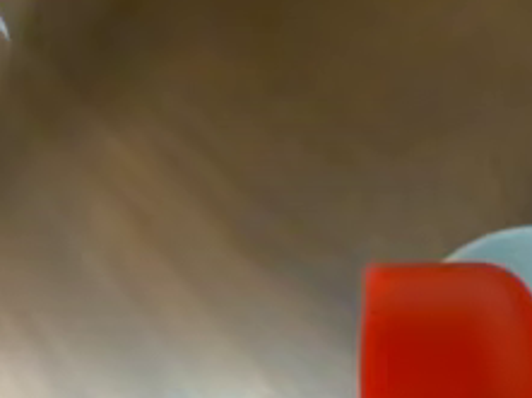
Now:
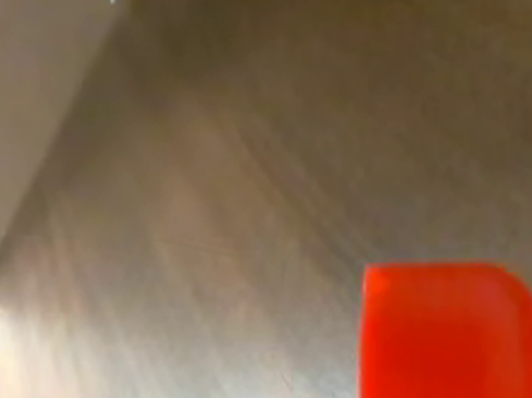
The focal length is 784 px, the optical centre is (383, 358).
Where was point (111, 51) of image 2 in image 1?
[8, 86]
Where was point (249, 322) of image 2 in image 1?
[187, 314]
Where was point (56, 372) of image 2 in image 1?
[0, 394]
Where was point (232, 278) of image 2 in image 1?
[165, 278]
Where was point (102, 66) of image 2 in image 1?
[0, 100]
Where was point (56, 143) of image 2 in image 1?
out of view
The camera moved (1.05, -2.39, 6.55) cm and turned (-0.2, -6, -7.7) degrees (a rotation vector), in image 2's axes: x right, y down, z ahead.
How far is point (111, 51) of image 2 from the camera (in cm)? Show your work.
Match in image 1: (8, 86)
Lens distortion: small
Without the rotation = (8, 86) rotated by (0.2, 6, 7.7) degrees = (141, 53)
Shift in x = 141 - 111 = 30 px
Pixels from centre = 141 - 383 = -242 px
Depth = (focal length * move right - pixels from centre * move ahead) / shift = (784 * 1.05 - (-242) * 6.55) / 30 = (823.2 - (-1585.1)) / 30 = 2408.3 / 30 = 80.3 cm
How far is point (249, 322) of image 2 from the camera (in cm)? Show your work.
Match in image 1: (187, 314)
Lens distortion: small
Without the rotation = (187, 314) rotated by (0.2, 6, 7.7) degrees = (280, 292)
Shift in x = 280 - 249 = 31 px
Pixels from centre = 280 - 383 = -103 px
Depth = (focal length * move right - pixels from centre * move ahead) / shift = (784 * 1.05 - (-103) * 6.55) / 31 = (823.2 - (-674.65)) / 31 = 1497.85 / 31 = 48.3 cm
